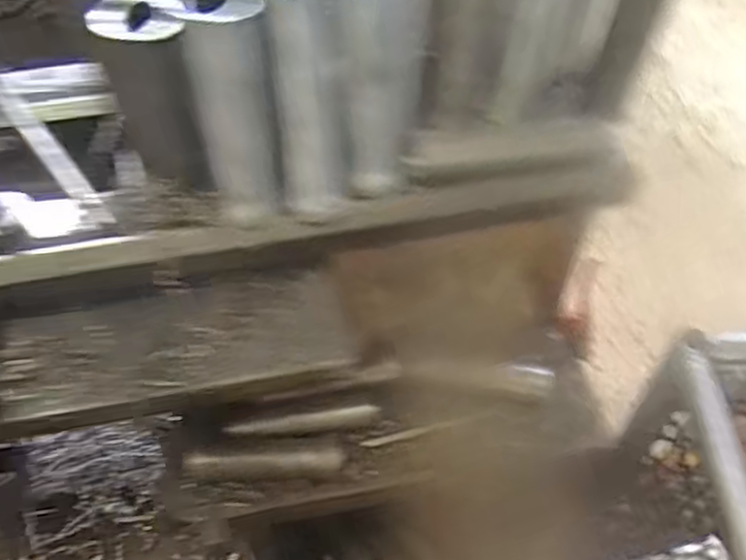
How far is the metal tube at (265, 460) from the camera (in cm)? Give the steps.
Endpoints: (182, 466), (346, 460)
Real span ≈ 19.5 cm
Span in pixels = √((346 − 182)² + (466 − 460)²) = 164 px
Focal length ≈ 700 px
Distance from the camera = focal length × real span ÷ span in pixels = 700 × 19.5 ÷ 164 = 83.2 cm
